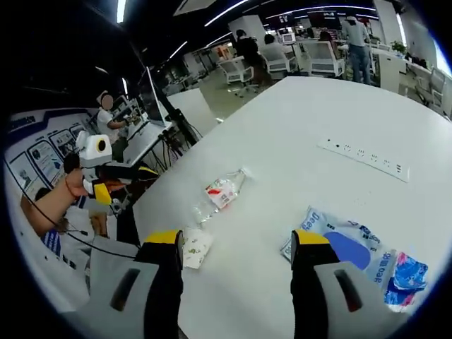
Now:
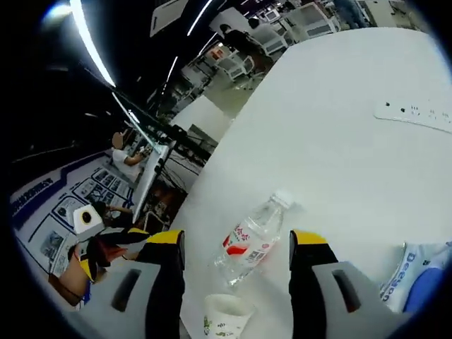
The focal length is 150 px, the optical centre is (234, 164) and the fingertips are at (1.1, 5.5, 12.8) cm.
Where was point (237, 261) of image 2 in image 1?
[212, 199]
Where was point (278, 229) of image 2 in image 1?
[239, 188]
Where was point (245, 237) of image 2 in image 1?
[221, 185]
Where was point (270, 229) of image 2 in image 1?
[235, 184]
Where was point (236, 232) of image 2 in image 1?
[216, 182]
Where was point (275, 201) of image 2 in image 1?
[241, 171]
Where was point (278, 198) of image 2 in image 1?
[244, 170]
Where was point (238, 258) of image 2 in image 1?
[214, 196]
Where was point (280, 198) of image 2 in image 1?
[245, 170]
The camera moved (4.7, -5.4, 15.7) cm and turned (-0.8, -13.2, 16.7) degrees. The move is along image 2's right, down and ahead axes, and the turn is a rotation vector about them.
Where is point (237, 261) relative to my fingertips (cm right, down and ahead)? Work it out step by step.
In image 1: (212, 199)
Lens distortion: too large to triangulate
Estimated depth ≈ 16.4 cm
Right of the camera ≈ 0.4 cm
Down from the camera ≈ 12.6 cm
From the fingertips = (right, down, depth) - fingertips = (0.4, 12.6, 16.4) - (1.1, 5.5, 12.8) = (-0.7, 7.1, 3.6) cm
Would the fingertips close on that exact spot? no
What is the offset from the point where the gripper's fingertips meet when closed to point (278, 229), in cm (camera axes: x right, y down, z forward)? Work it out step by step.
In image 1: (239, 188)
Lens distortion: too large to triangulate
Estimated depth ≈ 18.5 cm
Right of the camera ≈ 6.1 cm
Down from the camera ≈ 9.0 cm
From the fingertips = (right, down, depth) - fingertips = (6.1, 9.0, 18.5) - (1.1, 5.5, 12.8) = (5.0, 3.5, 5.7) cm
Would the fingertips close on that exact spot? no
